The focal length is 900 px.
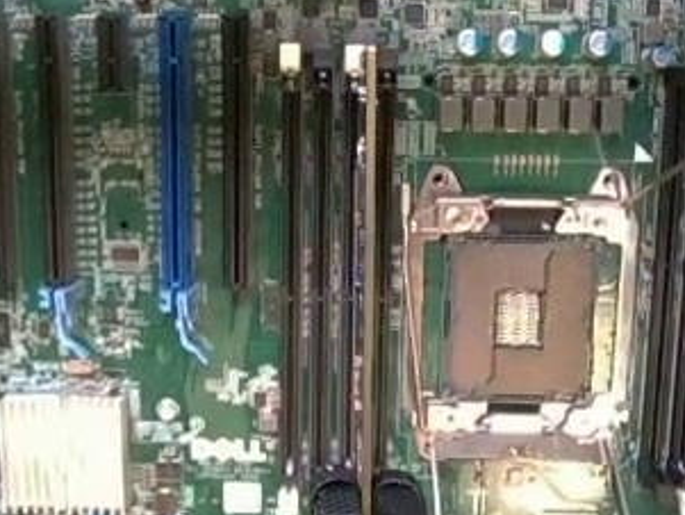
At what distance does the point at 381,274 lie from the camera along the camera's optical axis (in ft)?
0.993

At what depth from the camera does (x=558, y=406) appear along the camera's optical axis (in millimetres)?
315

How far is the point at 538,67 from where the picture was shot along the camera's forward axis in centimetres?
29.5

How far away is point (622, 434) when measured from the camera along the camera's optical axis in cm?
31.6

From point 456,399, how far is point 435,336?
0.076 ft

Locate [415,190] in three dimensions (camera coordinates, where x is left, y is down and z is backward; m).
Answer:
(-0.024, -0.022, -0.301)

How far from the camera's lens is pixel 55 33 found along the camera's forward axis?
0.923 feet

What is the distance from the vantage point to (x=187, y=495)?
32.1cm

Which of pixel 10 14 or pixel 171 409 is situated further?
pixel 171 409

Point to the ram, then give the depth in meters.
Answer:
[362,254], 0.304 meters

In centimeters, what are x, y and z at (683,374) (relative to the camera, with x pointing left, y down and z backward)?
(-11.4, 3.9, -30.8)

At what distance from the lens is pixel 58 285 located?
0.985 ft

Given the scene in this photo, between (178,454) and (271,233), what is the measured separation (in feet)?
0.284

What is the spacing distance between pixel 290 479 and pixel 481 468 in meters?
0.067

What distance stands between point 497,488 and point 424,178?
0.113 m

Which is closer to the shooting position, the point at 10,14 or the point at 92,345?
the point at 10,14

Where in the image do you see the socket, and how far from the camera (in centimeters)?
[510,308], 30.8 centimeters

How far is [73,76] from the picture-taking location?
0.962ft
